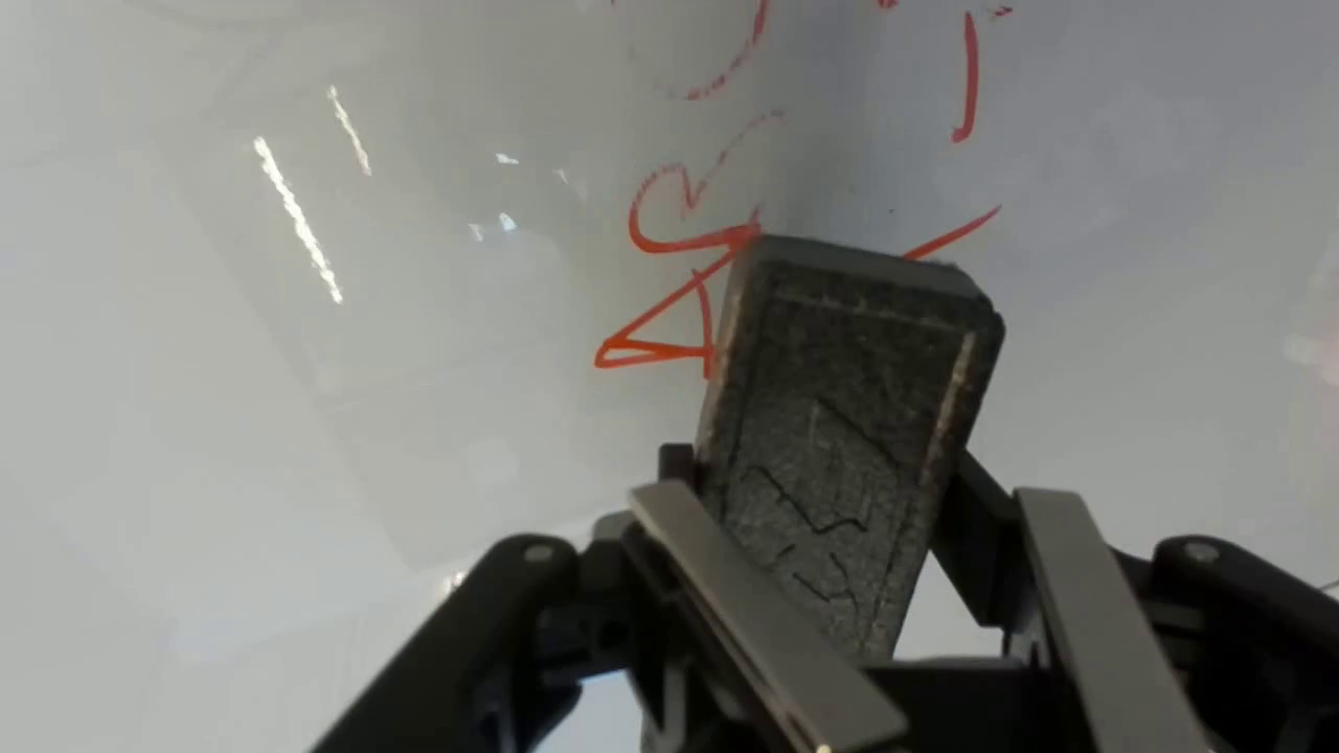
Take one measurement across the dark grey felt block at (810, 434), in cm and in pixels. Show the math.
Actual size ≈ 4.7 cm
Edges: (705, 400), (949, 479)
Size in pixels = √((949 - 705)² + (479 - 400)²) = 256 px
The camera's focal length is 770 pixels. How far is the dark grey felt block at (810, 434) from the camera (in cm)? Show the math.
Distance from the camera = focal length · actual size / size in pixels = 770 · 4.7 / 256 = 14.1 cm
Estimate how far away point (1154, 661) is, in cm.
8.5
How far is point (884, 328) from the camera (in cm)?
13.2
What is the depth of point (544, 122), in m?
0.207
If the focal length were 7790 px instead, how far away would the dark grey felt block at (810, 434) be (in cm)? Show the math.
Distance from the camera = focal length · actual size / size in pixels = 7790 · 4.7 / 256 = 143.0 cm
